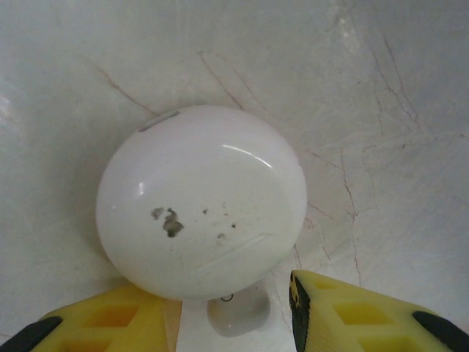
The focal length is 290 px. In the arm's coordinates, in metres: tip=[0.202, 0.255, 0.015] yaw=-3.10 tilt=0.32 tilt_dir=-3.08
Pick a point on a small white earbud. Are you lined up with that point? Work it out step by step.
Small white earbud: pixel (238, 314)
Where the gripper would land: (230, 273)
Offset right in the image ≈ 0.003 m
Offset up in the image ≈ -0.021 m
Image right, in the arm's axes = (cos(yaw), sin(yaw)) = (cos(-3.10), sin(-3.10)) = (-0.999, -0.042)
Image up, in the arm's axes = (-sin(yaw), cos(yaw)) = (0.042, -0.999)
Move = offset right · image right + offset up · image up = 0.003 · (-0.999, -0.042) + (-0.021) · (0.042, -0.999) = (-0.004, 0.021) m
New position = tip + move = (0.202, 0.255) + (-0.004, 0.021) = (0.198, 0.276) m
Distance to move = √((-0.004)² + 0.021²) = 0.021 m
Lined up (within 0.02 m)? 0.021 ≥ 0.02, so no
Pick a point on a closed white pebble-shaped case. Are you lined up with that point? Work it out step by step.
Closed white pebble-shaped case: pixel (201, 202)
Where the gripper would land: (230, 273)
Offset right in the image ≈ -0.012 m
Offset up in the image ≈ 0.042 m
Image right, in the arm's axes = (cos(yaw), sin(yaw)) = (cos(-3.10), sin(-3.10)) = (-0.999, -0.042)
Image up, in the arm's axes = (-sin(yaw), cos(yaw)) = (0.042, -0.999)
Move = offset right · image right + offset up · image up = -0.012 · (-0.999, -0.042) + 0.042 · (0.042, -0.999) = (0.014, -0.041) m
New position = tip + move = (0.202, 0.255) + (0.014, -0.041) = (0.216, 0.214) m
Distance to move = √(0.014² + (-0.041)²) = 0.043 m
Lined up (within 0.02 m)? 0.043 ≥ 0.02, so no
